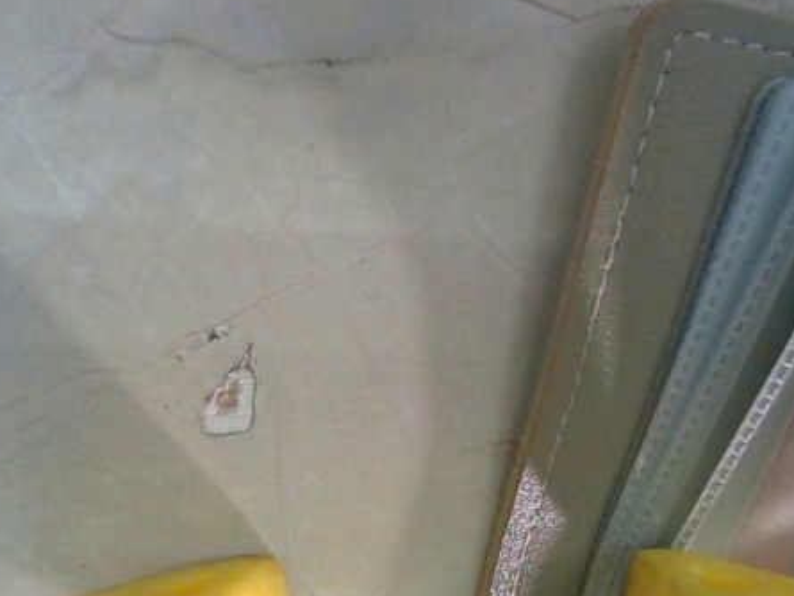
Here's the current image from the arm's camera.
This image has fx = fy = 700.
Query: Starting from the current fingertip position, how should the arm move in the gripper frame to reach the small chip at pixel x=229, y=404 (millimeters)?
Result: 25 to the left, 29 up, 2 back
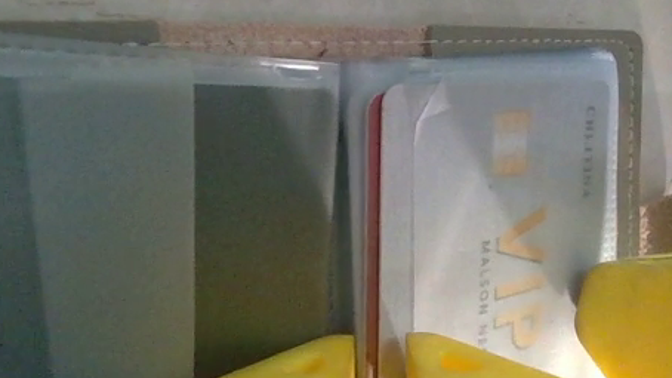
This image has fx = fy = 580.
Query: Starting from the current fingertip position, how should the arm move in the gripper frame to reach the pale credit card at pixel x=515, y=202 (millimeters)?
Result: 24 to the right, 18 up, 20 forward
